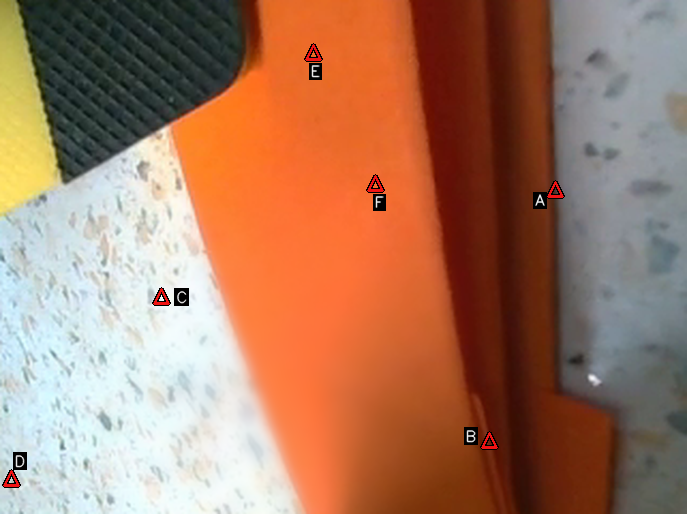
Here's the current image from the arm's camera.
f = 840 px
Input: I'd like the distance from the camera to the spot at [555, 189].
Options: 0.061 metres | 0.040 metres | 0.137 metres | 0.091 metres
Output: 0.061 metres
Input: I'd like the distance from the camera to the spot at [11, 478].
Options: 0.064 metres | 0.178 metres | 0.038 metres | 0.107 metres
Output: 0.178 metres
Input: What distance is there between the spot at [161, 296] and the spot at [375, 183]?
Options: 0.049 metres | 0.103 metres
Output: 0.049 metres
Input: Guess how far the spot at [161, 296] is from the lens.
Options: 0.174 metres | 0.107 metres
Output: 0.107 metres
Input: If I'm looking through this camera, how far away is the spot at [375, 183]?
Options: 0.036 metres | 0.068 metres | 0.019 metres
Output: 0.068 metres
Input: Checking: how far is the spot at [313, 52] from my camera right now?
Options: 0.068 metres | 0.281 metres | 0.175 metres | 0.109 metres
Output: 0.068 metres
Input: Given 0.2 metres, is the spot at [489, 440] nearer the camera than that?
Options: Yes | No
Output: Yes
